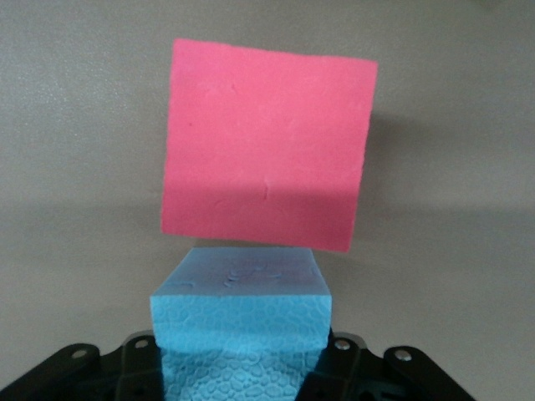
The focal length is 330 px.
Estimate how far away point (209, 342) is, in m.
0.107
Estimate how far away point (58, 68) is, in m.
0.148
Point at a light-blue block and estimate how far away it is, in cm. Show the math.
Pixel: (242, 313)
Edge pixels: (153, 324), (329, 324)
Span in the image = 329 - 153 = 176 px
True span ≈ 5.8 cm
Depth = focal length * true span / span in the image = 330 * 5.8 / 176 = 10.9 cm
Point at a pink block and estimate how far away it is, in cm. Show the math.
Pixel: (268, 127)
Edge pixels: (168, 135), (363, 157)
Span in the image = sqrt((363 - 168)^2 + (157 - 135)^2) = 196 px
True span ≈ 6.0 cm
Depth = focal length * true span / span in the image = 330 * 6.0 / 196 = 10.1 cm
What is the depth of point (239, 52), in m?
0.096
